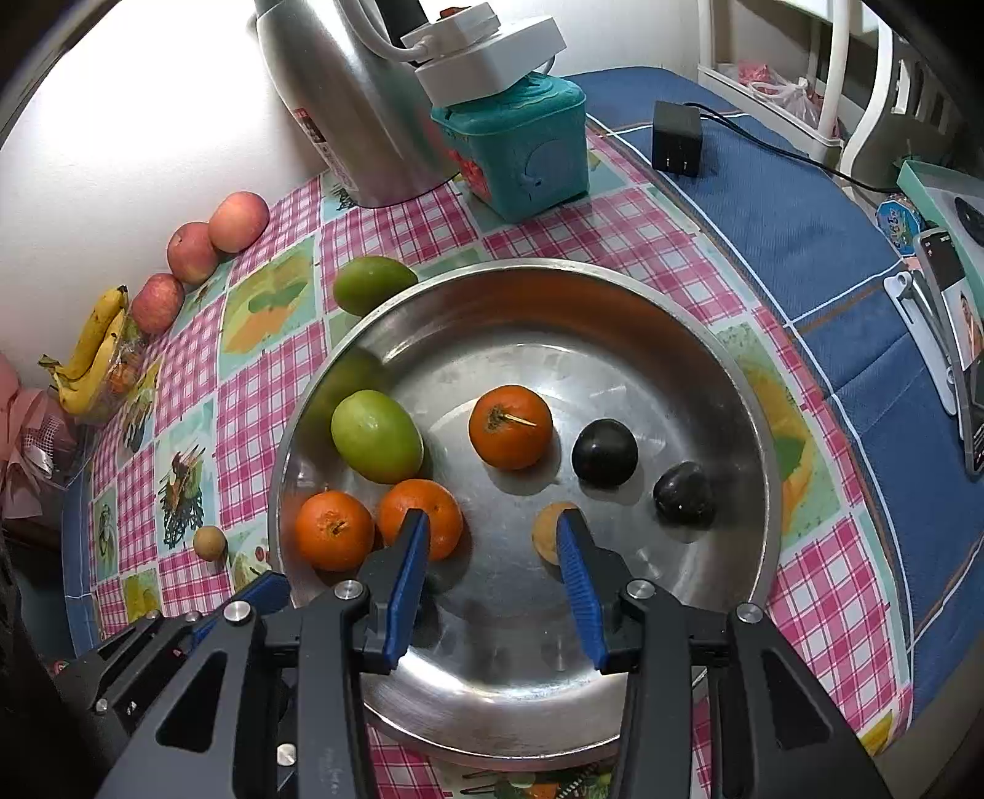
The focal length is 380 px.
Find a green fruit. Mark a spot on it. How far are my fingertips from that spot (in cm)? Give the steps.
Where the fingertips would meet: at (493, 526), depth ≈ 12.9 cm
Green fruit: at (374, 434), depth ≈ 16.5 cm
Forward = object depth − fingertip depth = 16.5 − 12.9 = 3.6 cm
Right of the fingertips ≈ -5.4 cm
Down from the fingertips ≈ -3.1 cm
Total distance = √(forward² + right² + down²) = √(3.6² + (-5.4)² + (-3.1)²) = 7.2 cm
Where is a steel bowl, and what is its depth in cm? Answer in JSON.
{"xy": [493, 683], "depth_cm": 14.6}
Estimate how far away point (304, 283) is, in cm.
26.7
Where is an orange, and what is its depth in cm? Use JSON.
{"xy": [333, 528], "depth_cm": 15.8}
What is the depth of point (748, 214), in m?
0.191
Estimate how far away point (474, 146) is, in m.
0.172
